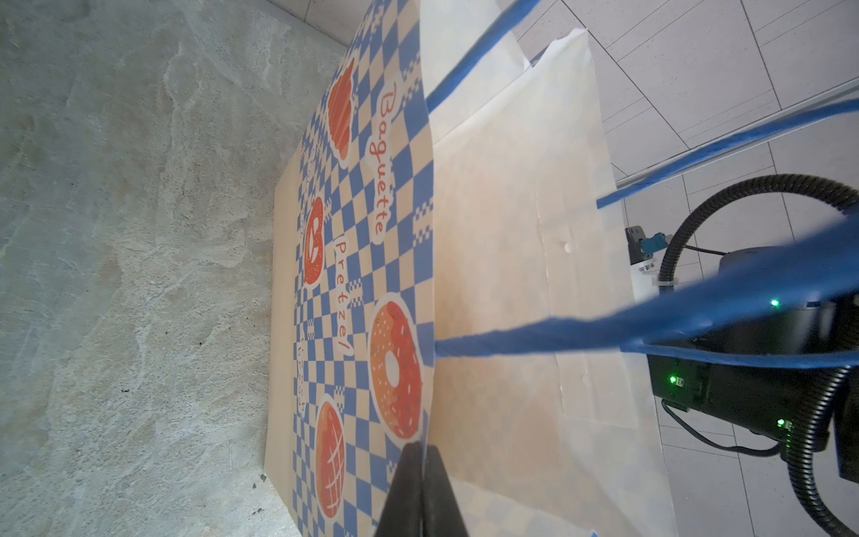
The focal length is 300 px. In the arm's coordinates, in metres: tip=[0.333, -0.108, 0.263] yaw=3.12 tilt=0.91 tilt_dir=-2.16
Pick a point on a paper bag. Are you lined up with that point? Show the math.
Paper bag: at (416, 207)
Where the gripper would land if it went straight down: (366, 430)
Gap right in the image ≈ -0.006 m, after correcting for the viewing angle (in raw pixels, the point is right of the landing spot)
Gap up in the image ≈ 0.074 m
Image right, in the arm's axes = (cos(yaw), sin(yaw)) = (cos(3.12), sin(3.12)) = (-1.000, 0.022)
Image up, in the arm's axes = (-sin(yaw), cos(yaw)) = (-0.022, -1.000)
Move = gap right × image right + gap up × image up = -0.006 × (-1.000, 0.022) + 0.074 × (-0.022, -1.000) = (0.004, -0.074) m
New position = tip + move = (0.333, -0.108) + (0.004, -0.074) = (0.337, -0.182) m
Distance to move = √(0.004² + (-0.074)²) = 0.074 m
Lined up (within 0.02 m)? 0.074 ≥ 0.02, so no
